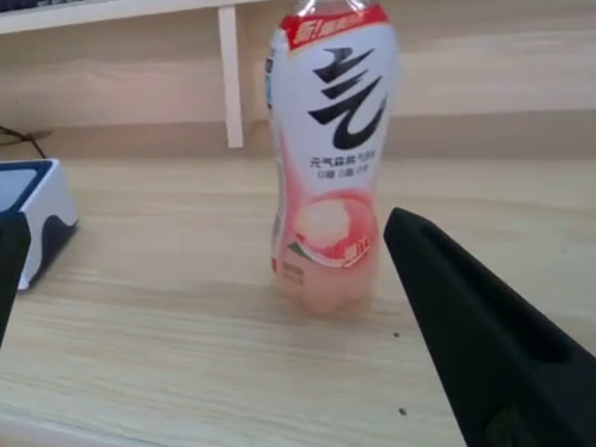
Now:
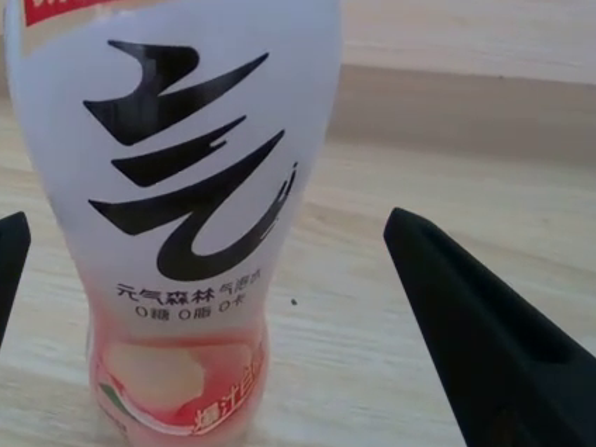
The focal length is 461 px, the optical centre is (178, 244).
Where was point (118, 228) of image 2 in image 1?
[318, 122]
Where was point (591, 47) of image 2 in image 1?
[590, 81]
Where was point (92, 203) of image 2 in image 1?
[308, 112]
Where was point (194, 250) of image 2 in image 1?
[348, 131]
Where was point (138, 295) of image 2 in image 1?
[321, 163]
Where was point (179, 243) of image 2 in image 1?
[342, 127]
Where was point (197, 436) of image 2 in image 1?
[345, 268]
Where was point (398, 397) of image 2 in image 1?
hidden
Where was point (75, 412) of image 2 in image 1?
[257, 296]
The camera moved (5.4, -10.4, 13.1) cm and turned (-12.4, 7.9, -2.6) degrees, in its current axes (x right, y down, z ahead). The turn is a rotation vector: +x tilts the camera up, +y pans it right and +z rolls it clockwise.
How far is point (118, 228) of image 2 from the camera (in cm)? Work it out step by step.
Match in image 1: (318, 122)
Lens distortion: small
Corrected for the turn = (318, 122) rotated by (12.4, -7.9, 2.6) degrees = (267, 19)
Parallax in y = 19 - 228 = -209 px
Pixels from centre = 19 - 244 = -225 px
Depth = (focal length × move down - pixels from centre × move ahead) / parallax = (461 × (-10.4) - (-225) × 13.1) / (-209) = (-4794.4 - (-2947.5)) / (-209) = -1846.9 / (-209) = 8.8 cm
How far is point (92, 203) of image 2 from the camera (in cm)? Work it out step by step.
Match in image 1: (308, 112)
Lens distortion: small
Corrected for the turn = (308, 112) rotated by (12.4, -7.9, 2.6) degrees = (258, 6)
Parallax in y = 6 - 203 = -197 px
Pixels from centre = 6 - 244 = -238 px
Depth = (focal length × move down - pixels from centre × move ahead) / parallax = (461 × (-10.4) - (-238) × 13.1) / (-197) = (-4794.4 - (-3117.8)) / (-197) = -1676.6 / (-197) = 8.5 cm
